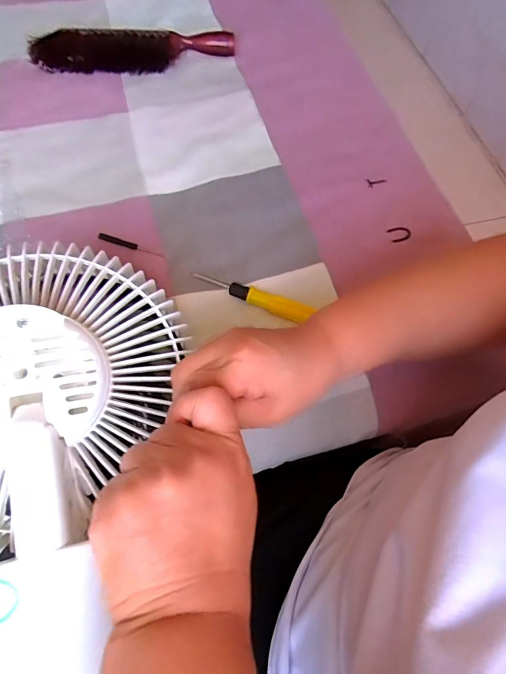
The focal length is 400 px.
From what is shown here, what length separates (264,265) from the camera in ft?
1.399

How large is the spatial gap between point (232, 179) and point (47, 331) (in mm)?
311

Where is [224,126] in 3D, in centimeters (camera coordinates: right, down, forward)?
(-3.7, -27.4, 51.3)

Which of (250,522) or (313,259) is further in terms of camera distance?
(313,259)

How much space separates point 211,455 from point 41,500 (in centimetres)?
11.3

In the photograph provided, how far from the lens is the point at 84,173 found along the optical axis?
0.482m

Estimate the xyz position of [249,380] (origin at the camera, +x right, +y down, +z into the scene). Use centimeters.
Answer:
(-0.2, 2.7, 24.1)

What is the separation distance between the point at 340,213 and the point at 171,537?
392 millimetres

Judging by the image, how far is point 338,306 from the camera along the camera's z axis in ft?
0.947

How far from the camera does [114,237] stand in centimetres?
43.9

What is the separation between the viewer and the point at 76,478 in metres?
0.258

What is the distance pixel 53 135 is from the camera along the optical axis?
1.651ft

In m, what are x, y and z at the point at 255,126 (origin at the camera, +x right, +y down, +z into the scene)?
(0.004, -0.276, 0.519)

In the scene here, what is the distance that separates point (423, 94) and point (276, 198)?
3.542ft

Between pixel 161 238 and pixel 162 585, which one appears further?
pixel 161 238

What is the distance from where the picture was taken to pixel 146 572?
167mm

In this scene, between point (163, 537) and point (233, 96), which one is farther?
point (233, 96)

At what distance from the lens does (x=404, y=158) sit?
51.4 cm

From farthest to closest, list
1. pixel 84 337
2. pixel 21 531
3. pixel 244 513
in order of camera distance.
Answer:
pixel 84 337 → pixel 21 531 → pixel 244 513

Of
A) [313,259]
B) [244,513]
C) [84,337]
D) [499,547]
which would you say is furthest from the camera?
[313,259]

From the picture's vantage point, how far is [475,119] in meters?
1.210

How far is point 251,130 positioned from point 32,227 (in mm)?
295

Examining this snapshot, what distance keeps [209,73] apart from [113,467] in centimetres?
55.5
